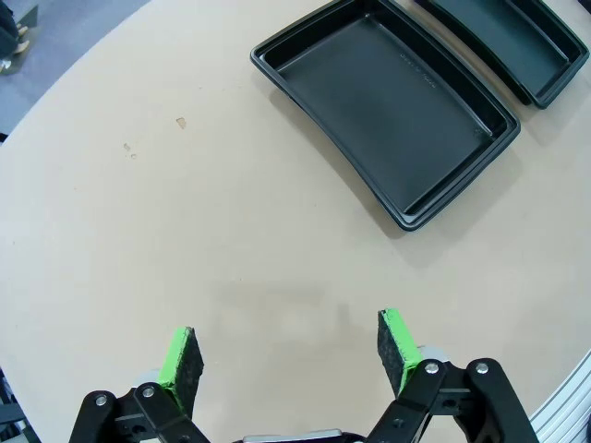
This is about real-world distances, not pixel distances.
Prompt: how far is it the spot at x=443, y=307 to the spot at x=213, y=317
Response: I get 0.178 meters.

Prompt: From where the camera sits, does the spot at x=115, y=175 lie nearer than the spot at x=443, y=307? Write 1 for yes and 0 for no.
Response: 0

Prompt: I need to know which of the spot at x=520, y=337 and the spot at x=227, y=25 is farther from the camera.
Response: Looks like the spot at x=227, y=25.

